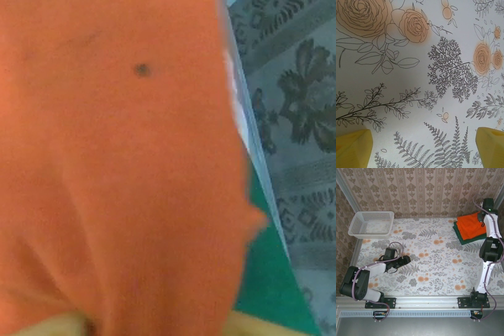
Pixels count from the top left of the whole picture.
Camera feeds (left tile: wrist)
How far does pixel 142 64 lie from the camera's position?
0.097 metres

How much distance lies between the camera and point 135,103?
95mm

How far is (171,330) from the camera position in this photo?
0.266 ft

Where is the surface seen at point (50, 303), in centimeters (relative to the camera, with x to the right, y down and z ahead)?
(-2.5, 2.8, 10.1)

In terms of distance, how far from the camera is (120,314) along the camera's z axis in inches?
3.25

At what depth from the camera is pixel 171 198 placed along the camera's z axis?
3.52 inches

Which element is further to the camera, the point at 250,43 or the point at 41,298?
the point at 250,43

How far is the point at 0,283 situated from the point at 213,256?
50 mm

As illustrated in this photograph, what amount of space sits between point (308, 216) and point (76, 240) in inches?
9.61

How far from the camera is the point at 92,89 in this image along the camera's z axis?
0.098 meters

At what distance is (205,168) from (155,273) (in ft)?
0.071

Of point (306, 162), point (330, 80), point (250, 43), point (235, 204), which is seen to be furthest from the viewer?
point (250, 43)

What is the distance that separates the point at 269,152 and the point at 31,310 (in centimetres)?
26.3

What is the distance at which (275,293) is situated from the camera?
208 mm

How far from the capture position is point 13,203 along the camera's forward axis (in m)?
0.104

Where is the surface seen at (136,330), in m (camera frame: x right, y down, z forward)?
(-0.005, 0.027, 0.081)

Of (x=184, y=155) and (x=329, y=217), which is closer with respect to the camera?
(x=184, y=155)
